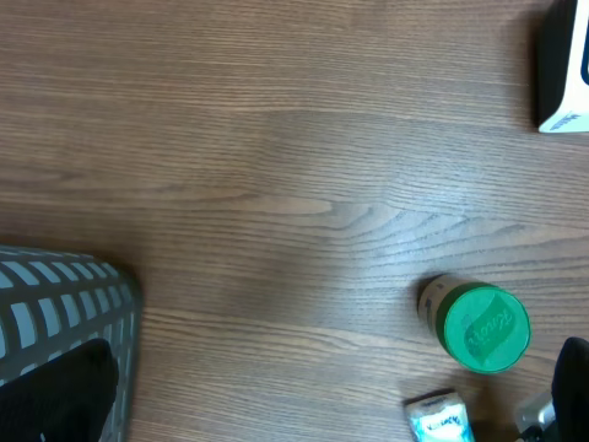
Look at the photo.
From the lens, the grey basket near (16, 302) is about twenty centimetres away.
From the hand's current position, the grey basket near (16, 302) is to the left.
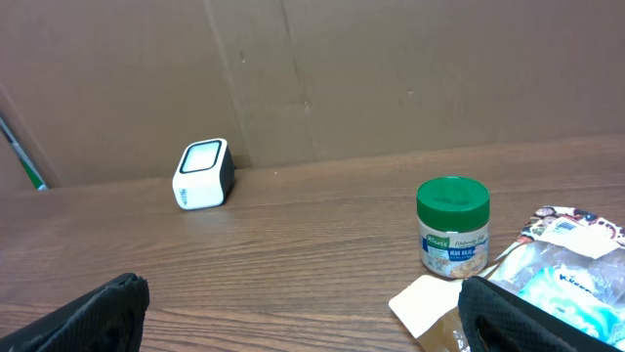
From the lens, the green cap near (452, 196) is about thirty centimetres away.
From the hand's current position, the green cap near (452, 196) is to the right.
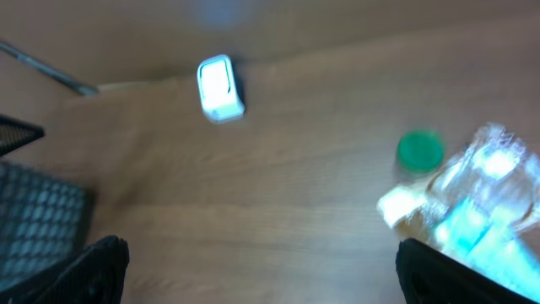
From the lens, the green cap near (420, 147) is about forty-two centimetres away.
From the hand's current position, the green cap near (420, 147) is to the right.
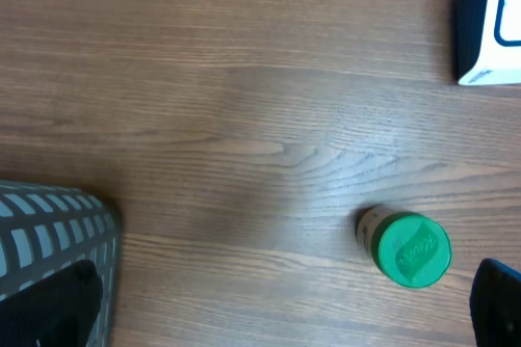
From the lens, the grey basket near (16, 229) is about twenty centimetres away.
From the hand's current position, the grey basket near (16, 229) is to the left.
